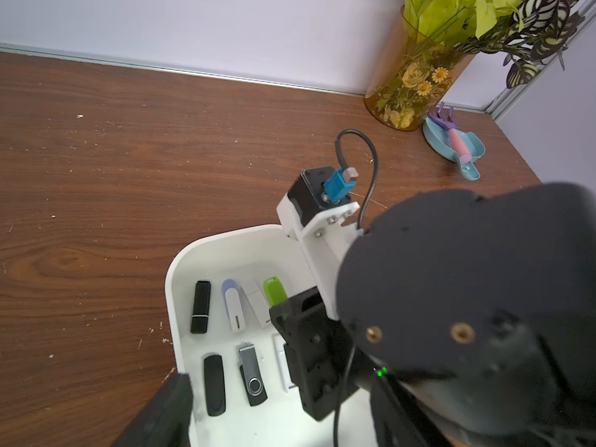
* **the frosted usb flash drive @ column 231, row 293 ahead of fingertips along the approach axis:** 18.8 cm
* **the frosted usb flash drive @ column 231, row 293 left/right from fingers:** Left: 6.2 cm
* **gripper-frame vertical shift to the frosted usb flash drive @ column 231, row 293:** Down: 13.0 cm
